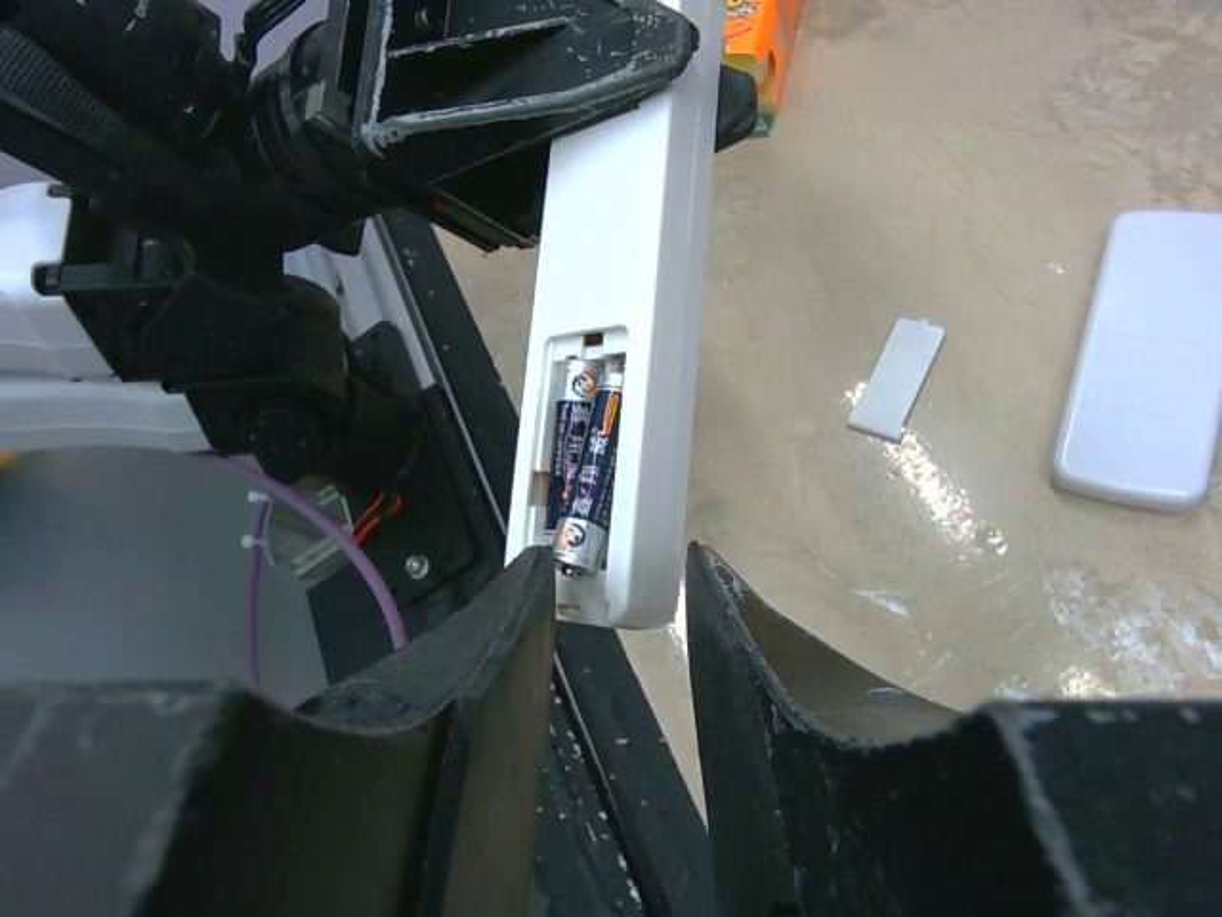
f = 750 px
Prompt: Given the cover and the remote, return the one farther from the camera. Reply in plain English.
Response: The cover is the more distant one.

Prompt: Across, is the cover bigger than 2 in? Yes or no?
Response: No

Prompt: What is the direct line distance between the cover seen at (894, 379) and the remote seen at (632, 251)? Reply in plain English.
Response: Around 9.6 in.

